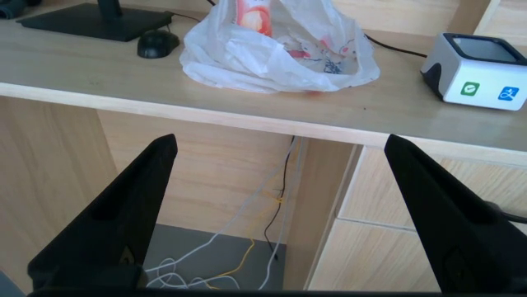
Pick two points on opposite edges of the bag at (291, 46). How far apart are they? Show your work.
Real size ≈ 27.9 cm
Edge pixels: (184, 46), (372, 46)
Size in the image = 372 − 184 = 188 px
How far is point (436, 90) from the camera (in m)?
0.371
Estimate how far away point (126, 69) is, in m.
0.375
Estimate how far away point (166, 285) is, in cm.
103.2
